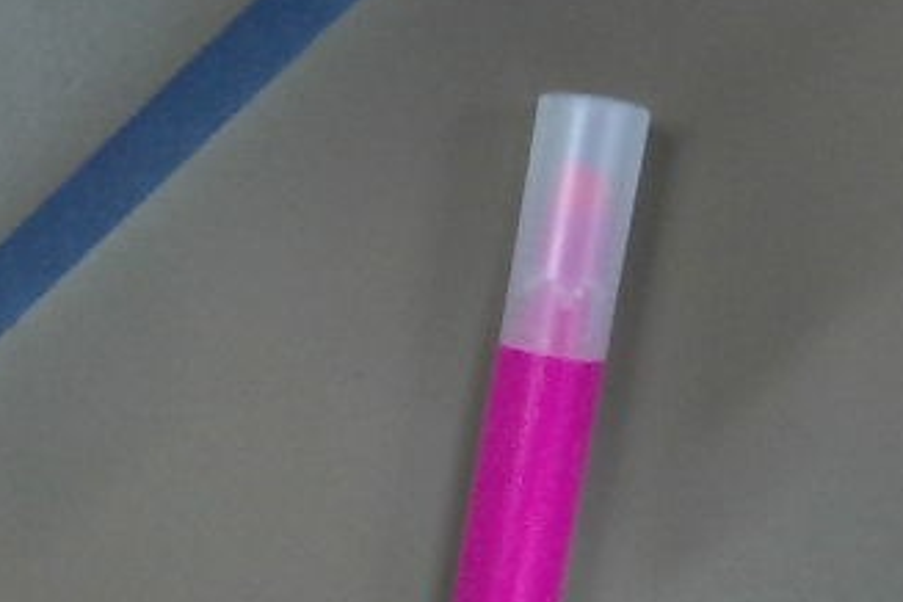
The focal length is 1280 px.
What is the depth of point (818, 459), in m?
0.186
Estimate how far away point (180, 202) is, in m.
0.188
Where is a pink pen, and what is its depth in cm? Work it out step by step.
Pixel: (589, 136)
Endpoints: (464, 537), (568, 555)
Apparent span = sqrt((568 - 464)**2 + (555 - 537)**2) = 106 px
Actual span ~ 1.5 cm
Depth = focal length * actual span / apparent span = 1280 * 1.5 / 106 = 18.1 cm
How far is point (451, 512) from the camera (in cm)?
19.1
